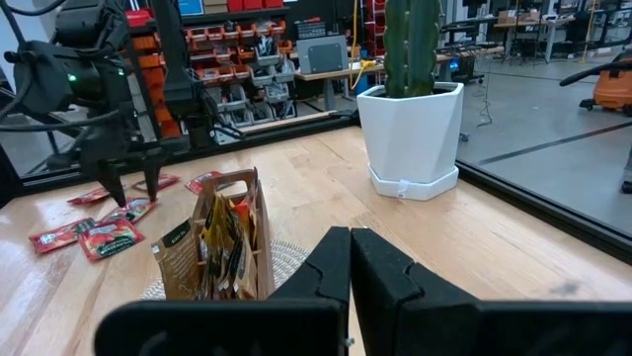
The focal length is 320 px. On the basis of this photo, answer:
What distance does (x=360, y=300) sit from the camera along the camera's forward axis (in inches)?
3.45

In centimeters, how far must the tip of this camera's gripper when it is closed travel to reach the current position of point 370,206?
34.1

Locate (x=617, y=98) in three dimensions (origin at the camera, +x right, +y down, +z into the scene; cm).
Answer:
(303.1, -83.5, 320.5)

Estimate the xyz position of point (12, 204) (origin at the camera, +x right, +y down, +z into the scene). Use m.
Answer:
(-0.550, 0.042, 0.571)

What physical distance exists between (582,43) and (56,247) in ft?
19.390

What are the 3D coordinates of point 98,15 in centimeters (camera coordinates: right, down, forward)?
(-28.0, -21.1, 40.4)

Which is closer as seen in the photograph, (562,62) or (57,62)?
(57,62)

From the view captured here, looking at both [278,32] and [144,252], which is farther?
[278,32]

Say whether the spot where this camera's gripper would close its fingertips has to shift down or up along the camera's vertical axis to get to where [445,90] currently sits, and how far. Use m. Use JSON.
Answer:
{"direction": "up", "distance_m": 0.141}

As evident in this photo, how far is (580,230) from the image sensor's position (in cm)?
34.1

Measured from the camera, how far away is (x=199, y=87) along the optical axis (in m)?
0.643

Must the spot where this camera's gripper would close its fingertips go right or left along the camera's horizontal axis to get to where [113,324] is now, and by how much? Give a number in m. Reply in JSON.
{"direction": "left", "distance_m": 0.034}

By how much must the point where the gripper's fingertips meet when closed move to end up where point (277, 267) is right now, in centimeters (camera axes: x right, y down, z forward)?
(-5.4, 7.5, 23.7)

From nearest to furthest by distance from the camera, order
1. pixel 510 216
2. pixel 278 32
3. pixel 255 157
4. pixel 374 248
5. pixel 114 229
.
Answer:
pixel 374 248 < pixel 510 216 < pixel 114 229 < pixel 255 157 < pixel 278 32

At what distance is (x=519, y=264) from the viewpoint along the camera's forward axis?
31.6 centimetres

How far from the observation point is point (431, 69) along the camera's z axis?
1.338 ft

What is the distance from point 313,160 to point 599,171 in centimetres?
255.3

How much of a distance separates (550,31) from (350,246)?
567.6 centimetres

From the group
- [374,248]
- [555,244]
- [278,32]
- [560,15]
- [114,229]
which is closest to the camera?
[374,248]

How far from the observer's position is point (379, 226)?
1.306ft

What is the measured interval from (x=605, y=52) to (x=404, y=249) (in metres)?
5.718

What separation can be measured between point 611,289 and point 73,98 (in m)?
0.585

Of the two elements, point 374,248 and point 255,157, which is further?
point 255,157

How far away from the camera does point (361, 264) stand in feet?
0.273

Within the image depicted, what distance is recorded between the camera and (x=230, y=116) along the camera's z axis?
88.57 inches

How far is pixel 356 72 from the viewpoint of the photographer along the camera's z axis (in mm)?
2285

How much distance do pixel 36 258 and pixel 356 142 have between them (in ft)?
1.827
